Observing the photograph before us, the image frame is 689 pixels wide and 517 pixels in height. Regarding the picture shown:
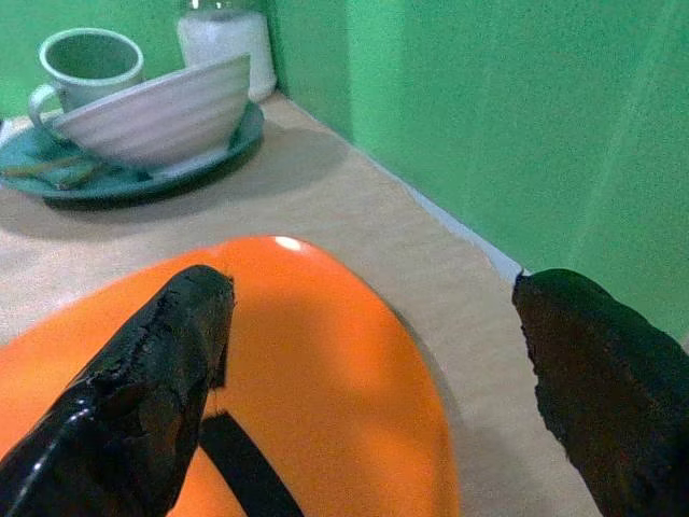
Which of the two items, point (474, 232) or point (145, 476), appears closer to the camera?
point (145, 476)

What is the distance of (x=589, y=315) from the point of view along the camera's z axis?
7.5 cm

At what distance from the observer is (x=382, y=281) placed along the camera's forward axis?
0.263 meters

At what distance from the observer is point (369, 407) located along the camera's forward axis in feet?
0.602

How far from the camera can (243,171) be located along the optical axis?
383mm

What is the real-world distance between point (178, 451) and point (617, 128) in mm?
219

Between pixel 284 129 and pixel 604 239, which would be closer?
pixel 604 239

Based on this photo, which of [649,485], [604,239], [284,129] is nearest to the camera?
[649,485]

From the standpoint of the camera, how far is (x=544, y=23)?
0.214m

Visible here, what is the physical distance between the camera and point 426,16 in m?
0.289

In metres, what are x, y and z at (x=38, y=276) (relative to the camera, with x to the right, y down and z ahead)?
(-0.203, 0.015, 0.288)

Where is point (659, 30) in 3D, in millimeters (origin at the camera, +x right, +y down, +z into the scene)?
(123, -87, 172)

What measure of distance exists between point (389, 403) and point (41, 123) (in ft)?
1.552

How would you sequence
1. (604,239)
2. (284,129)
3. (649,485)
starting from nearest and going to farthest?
1. (649,485)
2. (604,239)
3. (284,129)

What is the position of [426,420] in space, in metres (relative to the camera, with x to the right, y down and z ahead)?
(0.033, 0.068, 0.177)

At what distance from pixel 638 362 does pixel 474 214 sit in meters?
0.251

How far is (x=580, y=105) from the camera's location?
212 millimetres

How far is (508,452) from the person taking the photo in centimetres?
17.4

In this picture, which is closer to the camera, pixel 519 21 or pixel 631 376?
pixel 631 376

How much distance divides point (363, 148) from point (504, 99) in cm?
17.9

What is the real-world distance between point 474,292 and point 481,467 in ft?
0.349

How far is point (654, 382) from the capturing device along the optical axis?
0.200ft

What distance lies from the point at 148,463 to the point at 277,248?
0.209 m
